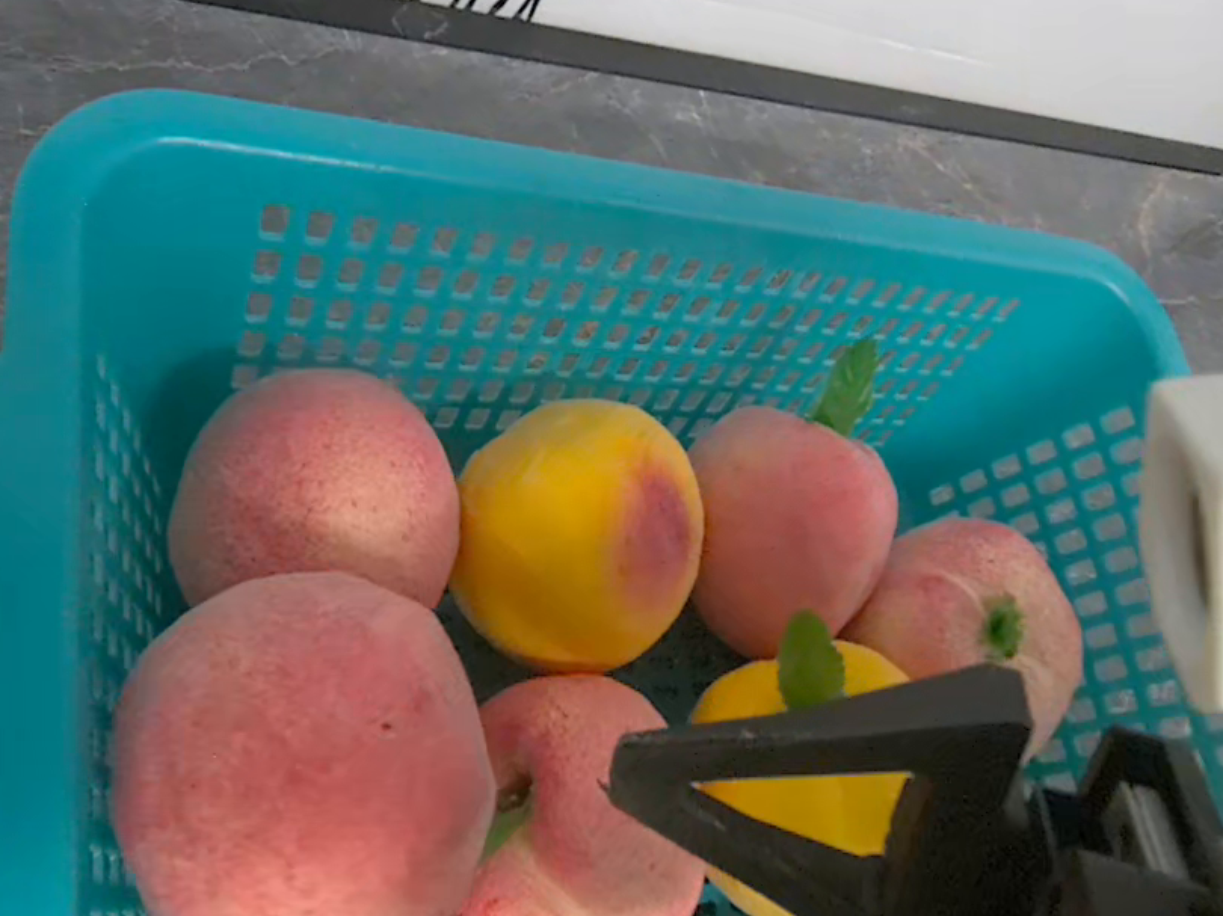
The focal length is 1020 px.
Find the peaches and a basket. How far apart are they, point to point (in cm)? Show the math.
Peaches: at (571, 536), depth ≈ 26.1 cm
Basket: at (508, 196), depth ≈ 25.2 cm
Difference across the image ≈ 8.1 cm
Depth difference = 26.1 - 25.2 = 0.9 cm
Straight-line distance = √(difference across the image² + depth difference²) = √(8.1² + 0.9²) = 8.1 cm
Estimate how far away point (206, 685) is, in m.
0.18
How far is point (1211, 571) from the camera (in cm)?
10.8
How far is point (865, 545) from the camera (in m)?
0.30
